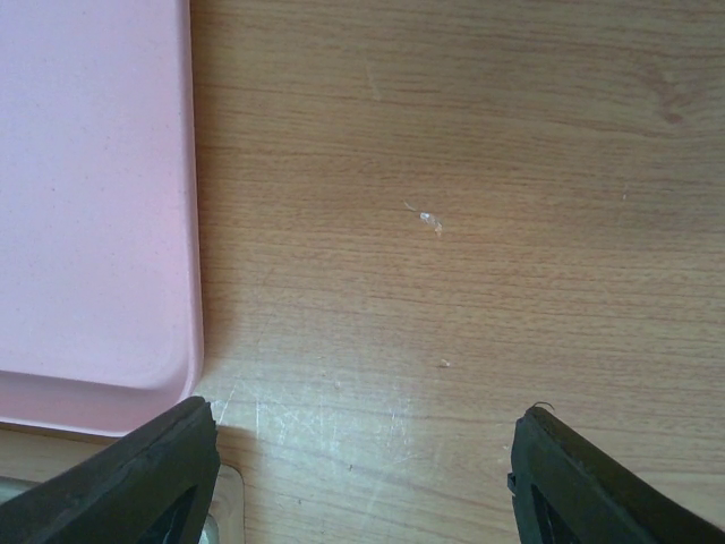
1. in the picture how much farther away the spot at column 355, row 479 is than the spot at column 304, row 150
29 mm.
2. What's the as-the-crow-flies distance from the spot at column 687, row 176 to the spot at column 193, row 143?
137 mm.
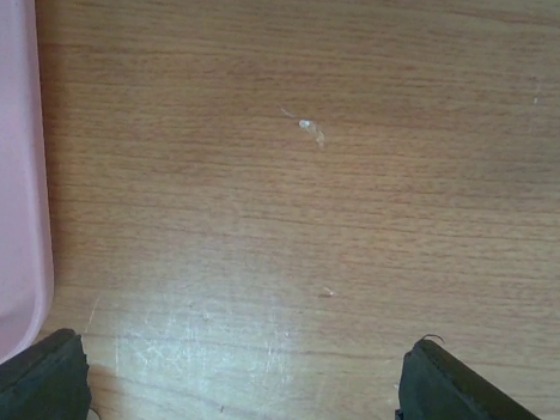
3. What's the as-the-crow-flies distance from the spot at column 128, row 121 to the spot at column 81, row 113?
13 mm.
